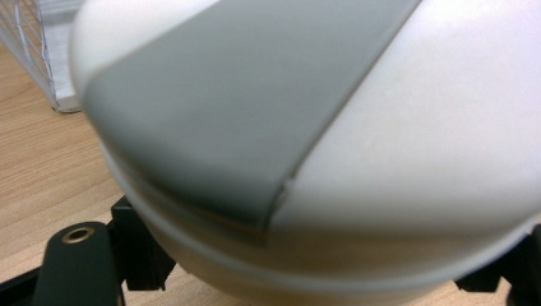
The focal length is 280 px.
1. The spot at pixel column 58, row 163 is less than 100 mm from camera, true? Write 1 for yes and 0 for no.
0
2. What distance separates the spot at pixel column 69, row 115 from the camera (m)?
0.18 m
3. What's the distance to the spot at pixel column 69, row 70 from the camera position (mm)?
180 mm
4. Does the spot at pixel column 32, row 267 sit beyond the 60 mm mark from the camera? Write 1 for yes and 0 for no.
1
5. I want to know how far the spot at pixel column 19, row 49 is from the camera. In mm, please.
145 mm
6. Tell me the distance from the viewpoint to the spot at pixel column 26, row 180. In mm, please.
152 mm
